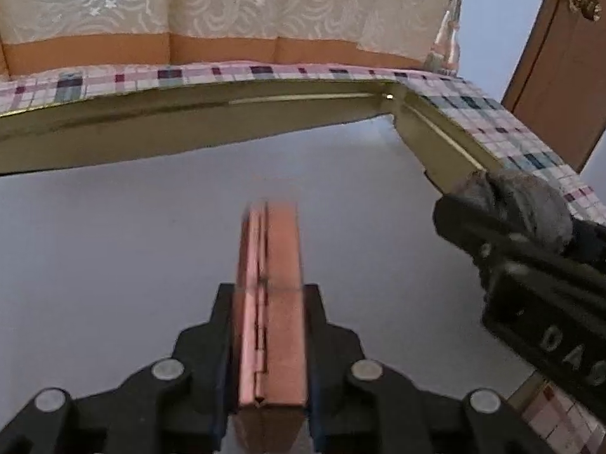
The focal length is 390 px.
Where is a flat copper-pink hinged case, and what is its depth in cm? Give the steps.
Position in the image: (270, 273)
Endpoints: (235, 328), (305, 327)
Size in pixels = sqrt((305 - 235)**2 + (328 - 327)**2) = 70 px
True size ~ 1.7 cm
Distance from the camera = focal length * true size / size in pixels = 390 * 1.7 / 70 = 9.5 cm
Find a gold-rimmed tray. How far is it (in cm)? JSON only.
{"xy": [178, 105], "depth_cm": 20.9}
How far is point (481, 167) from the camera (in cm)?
21.0
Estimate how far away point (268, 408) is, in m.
0.08
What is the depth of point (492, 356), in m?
0.15
